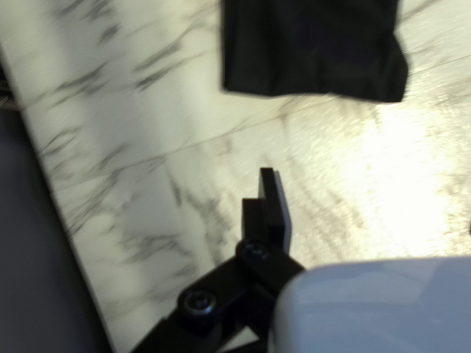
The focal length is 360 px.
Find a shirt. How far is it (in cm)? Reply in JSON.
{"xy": [313, 49], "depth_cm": 45.8}
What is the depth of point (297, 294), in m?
0.08
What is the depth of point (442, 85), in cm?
50.5
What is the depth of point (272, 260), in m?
0.10
